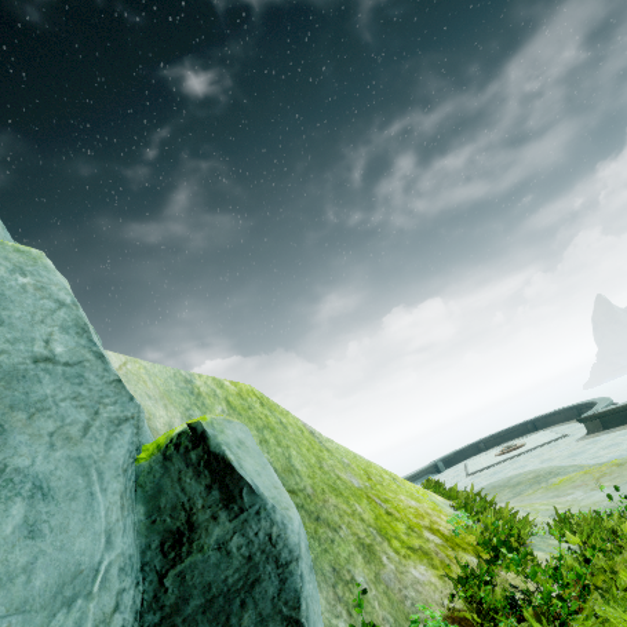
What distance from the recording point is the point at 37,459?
274cm

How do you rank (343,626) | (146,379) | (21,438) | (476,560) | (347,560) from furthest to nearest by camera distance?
(146,379) → (476,560) → (347,560) → (343,626) → (21,438)

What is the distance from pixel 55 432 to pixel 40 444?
0.41 ft

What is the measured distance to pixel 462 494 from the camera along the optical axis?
684cm

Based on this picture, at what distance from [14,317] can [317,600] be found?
2964 mm

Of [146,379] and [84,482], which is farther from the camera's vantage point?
[146,379]

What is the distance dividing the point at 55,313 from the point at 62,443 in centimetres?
94

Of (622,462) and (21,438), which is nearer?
(21,438)

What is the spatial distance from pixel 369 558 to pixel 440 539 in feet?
4.13

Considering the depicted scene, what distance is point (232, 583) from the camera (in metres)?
2.97

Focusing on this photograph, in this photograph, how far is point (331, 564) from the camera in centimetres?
455

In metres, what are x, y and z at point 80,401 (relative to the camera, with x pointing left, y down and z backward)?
(1.57, 0.63, -3.16)

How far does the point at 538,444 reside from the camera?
72.8 feet

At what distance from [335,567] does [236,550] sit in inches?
76.2

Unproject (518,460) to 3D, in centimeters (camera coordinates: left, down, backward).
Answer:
(-1031, 744, -2049)

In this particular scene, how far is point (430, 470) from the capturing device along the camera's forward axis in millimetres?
28603

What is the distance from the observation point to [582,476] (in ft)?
35.9

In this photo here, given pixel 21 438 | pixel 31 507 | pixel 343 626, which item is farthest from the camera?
pixel 343 626

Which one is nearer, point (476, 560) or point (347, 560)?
point (347, 560)

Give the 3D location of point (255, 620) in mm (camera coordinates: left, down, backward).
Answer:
(386, 2112, -2882)

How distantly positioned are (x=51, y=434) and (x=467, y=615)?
411 centimetres

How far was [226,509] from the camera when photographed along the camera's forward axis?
3.24m

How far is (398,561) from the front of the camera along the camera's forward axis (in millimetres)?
4717
